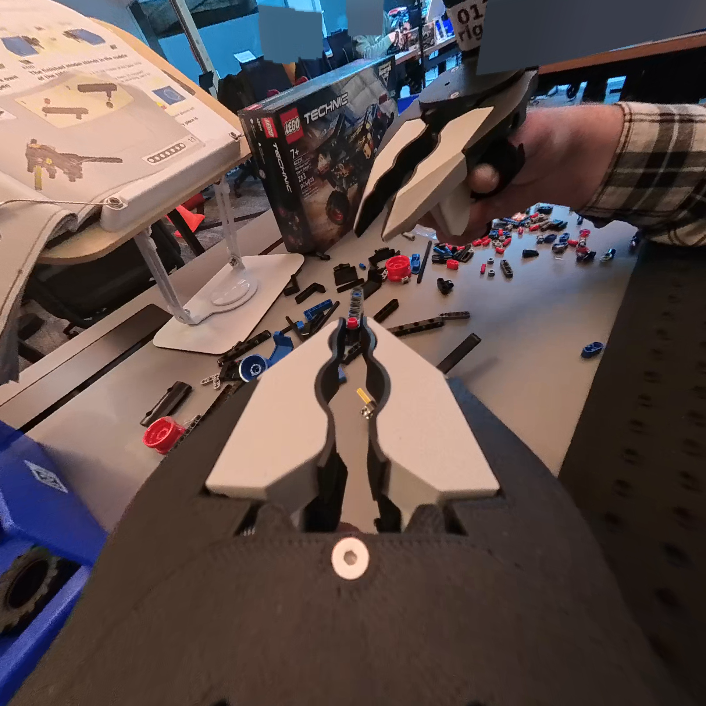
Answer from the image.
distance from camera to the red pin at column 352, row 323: 13.8 cm
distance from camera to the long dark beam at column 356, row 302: 15.2 cm
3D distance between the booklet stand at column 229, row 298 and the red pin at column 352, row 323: 36.1 cm
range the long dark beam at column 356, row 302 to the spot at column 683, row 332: 24.7 cm
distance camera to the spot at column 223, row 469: 6.8 cm
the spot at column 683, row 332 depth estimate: 21.5 cm
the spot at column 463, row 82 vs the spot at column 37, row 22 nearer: the spot at column 463, row 82
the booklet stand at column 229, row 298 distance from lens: 44.1 cm
